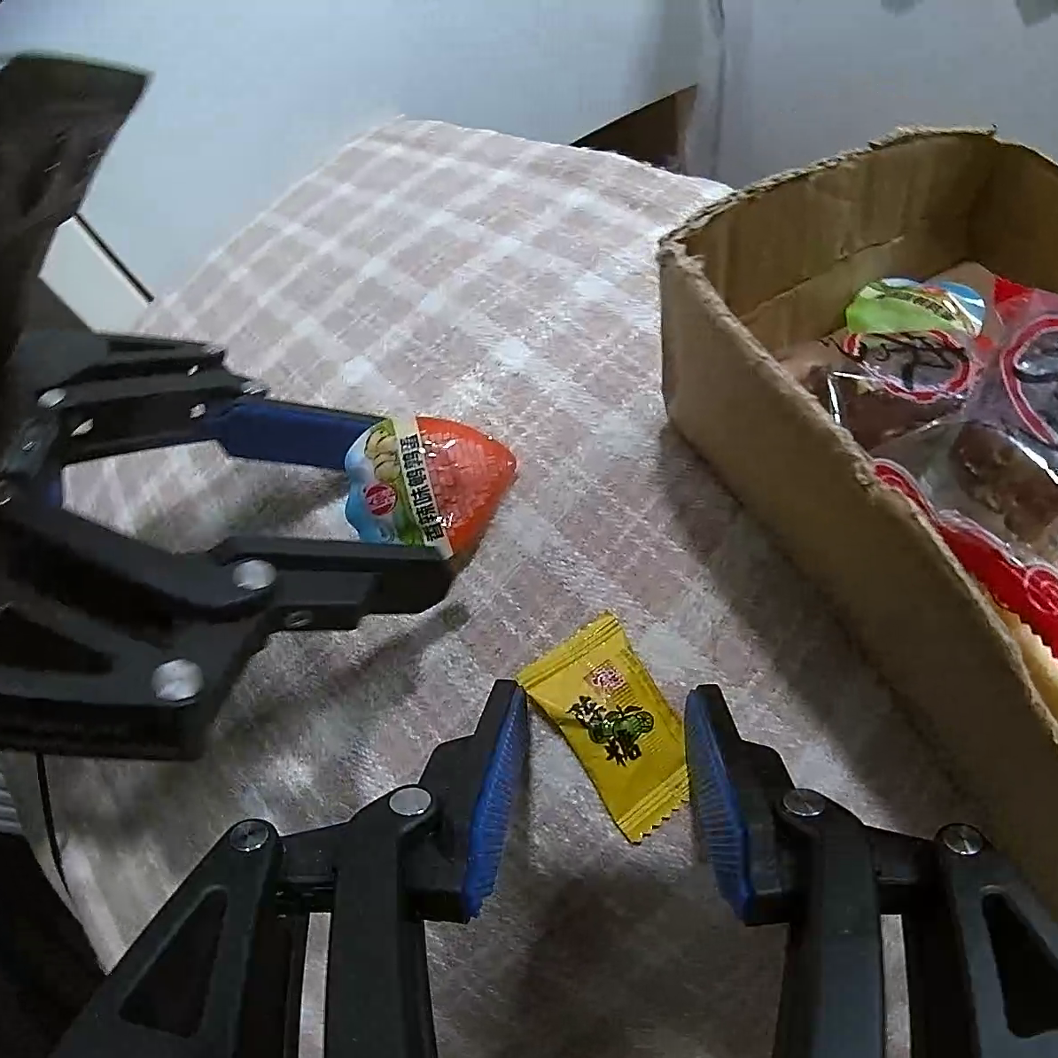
distance camera to the cardboard box located at (762, 274): 118 mm
the yellow candy located at (595, 689) grip opening: 25 mm
distance camera to the yellow candy located at (595, 689): 127 mm
